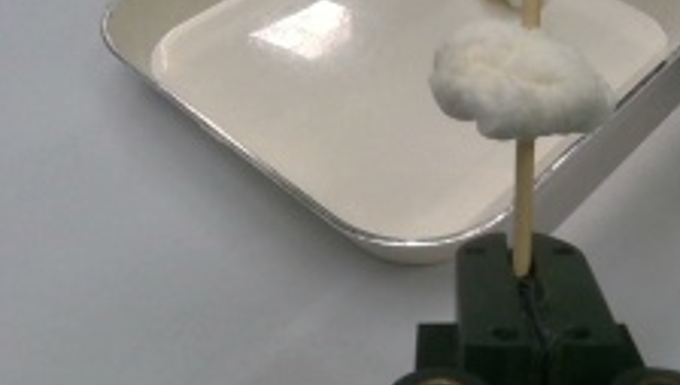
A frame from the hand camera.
**Tell me which of point column 329, row 59 and point column 587, row 177 is more distant from the lens.**
point column 329, row 59

**Is point column 563, row 344 or is point column 132, row 168 the farther one from the camera?**
point column 132, row 168

**What's the spatial distance between point column 132, row 168 and point column 563, row 344? In inches, please. Leave out the unit.**
6.2

**Depth of point column 250, row 286 from the viewer? In inches, please. Leave out the unit.**
6.7

**Distance of point column 292, row 283 from the lens? In inches, please. Leave out the unit.**
6.7

